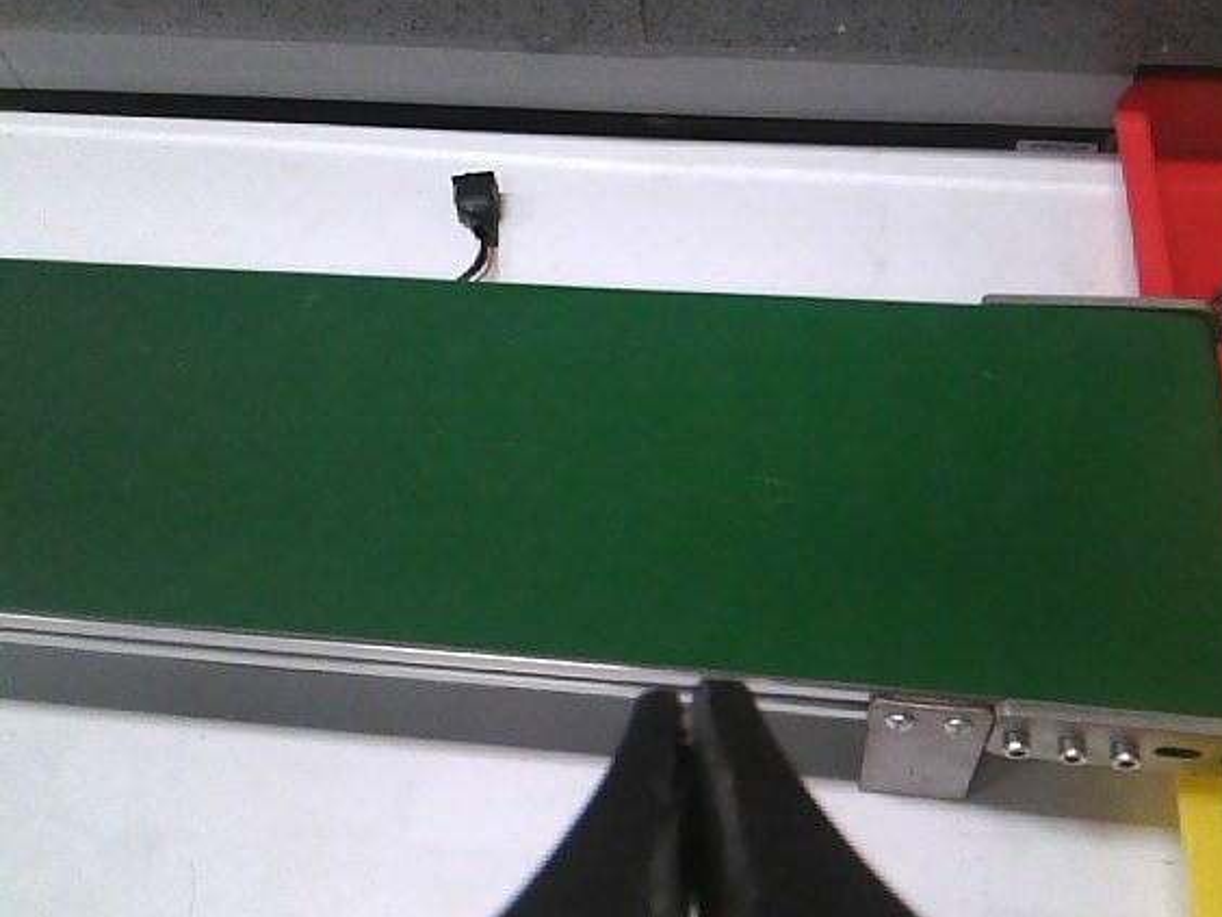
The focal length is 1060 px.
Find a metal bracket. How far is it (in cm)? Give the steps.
Pixel: (926, 742)
Edge pixels: (864, 739), (980, 752)
Span in the image = √((980 - 864)² + (752 - 739)²) = 117 px
Physical span ≈ 3.3 cm
Depth = focal length × physical span / span in the image = 1060 × 3.3 / 117 = 29.9 cm
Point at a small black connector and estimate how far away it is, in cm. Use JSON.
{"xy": [473, 189], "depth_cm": 51.4}
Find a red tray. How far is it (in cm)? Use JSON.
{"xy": [1210, 144], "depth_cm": 50.0}
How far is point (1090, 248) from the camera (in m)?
0.483
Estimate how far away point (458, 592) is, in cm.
32.1
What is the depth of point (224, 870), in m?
0.349
